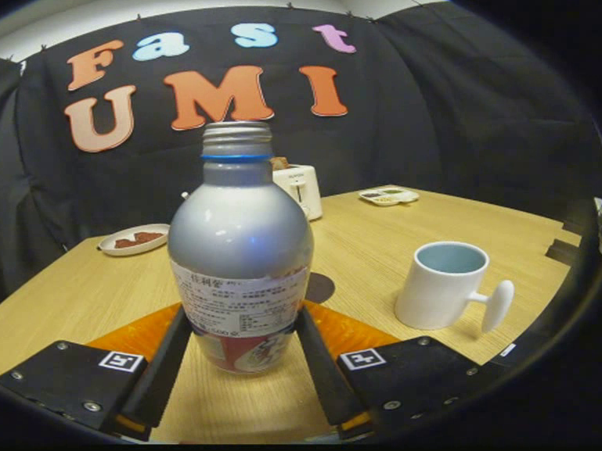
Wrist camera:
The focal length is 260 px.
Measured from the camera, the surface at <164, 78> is fifty-eight centimetres away.
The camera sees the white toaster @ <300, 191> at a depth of fifty-seven centimetres.
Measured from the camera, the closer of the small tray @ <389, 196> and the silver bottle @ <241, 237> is the silver bottle.
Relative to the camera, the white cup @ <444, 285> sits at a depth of seventeen centimetres.
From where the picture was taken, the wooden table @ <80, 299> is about twenty-eight centimetres away.
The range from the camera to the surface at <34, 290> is twenty-nine centimetres.
